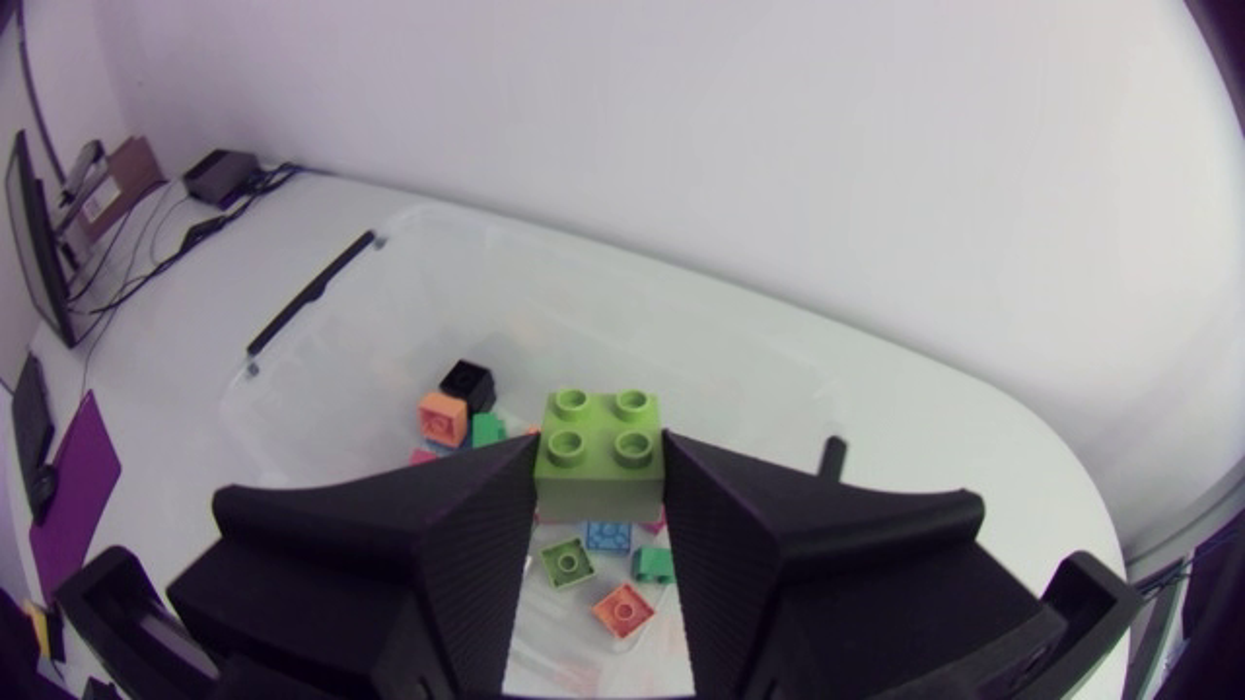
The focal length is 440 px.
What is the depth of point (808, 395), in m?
0.39
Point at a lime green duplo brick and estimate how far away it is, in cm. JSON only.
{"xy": [598, 432], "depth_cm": 10.8}
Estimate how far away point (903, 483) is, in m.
0.33
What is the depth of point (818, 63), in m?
0.28
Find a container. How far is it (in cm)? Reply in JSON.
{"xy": [351, 292], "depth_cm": 45.3}
